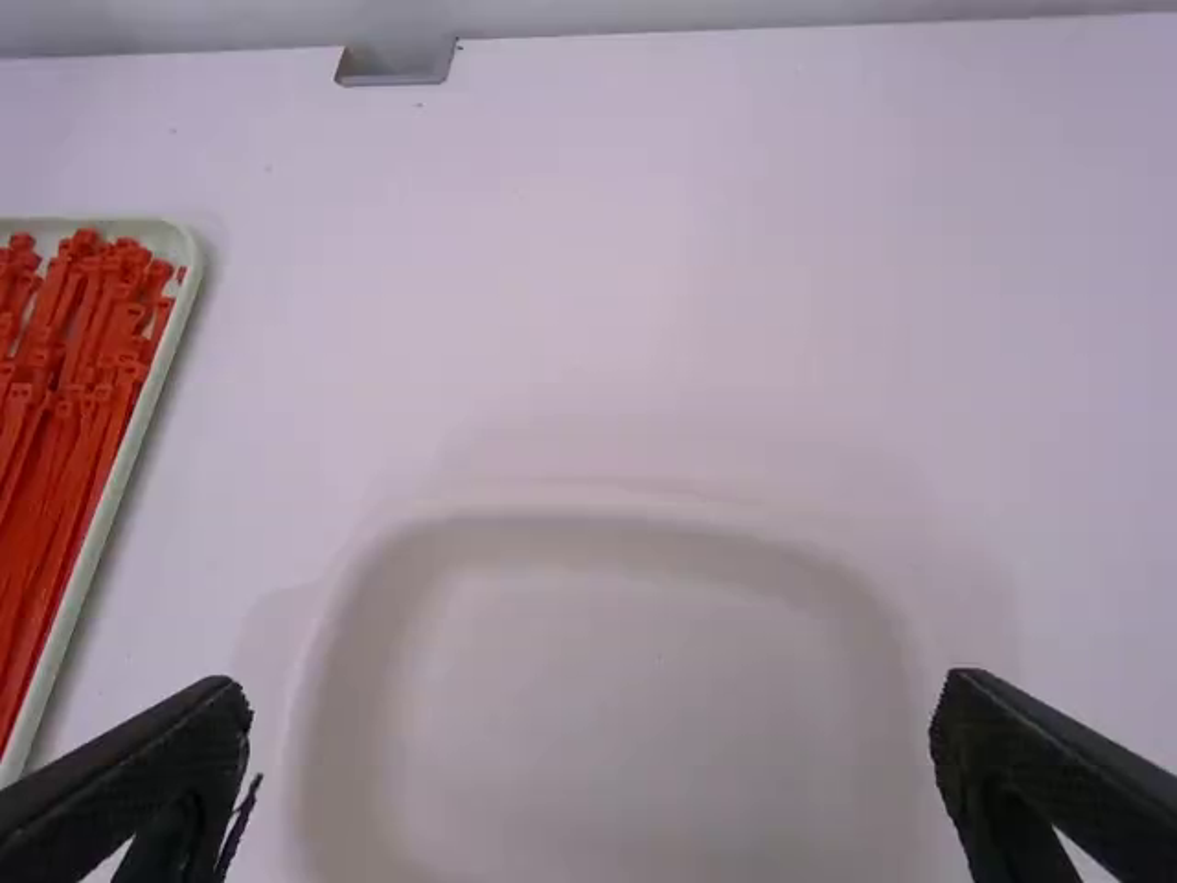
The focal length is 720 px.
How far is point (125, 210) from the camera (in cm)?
37.0
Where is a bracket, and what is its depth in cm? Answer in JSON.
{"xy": [396, 63], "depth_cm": 39.3}
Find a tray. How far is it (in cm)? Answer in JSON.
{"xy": [138, 424], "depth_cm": 30.4}
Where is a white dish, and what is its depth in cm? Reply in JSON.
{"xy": [607, 534], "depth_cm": 24.2}
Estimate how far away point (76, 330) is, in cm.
32.9
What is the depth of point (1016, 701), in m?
0.080
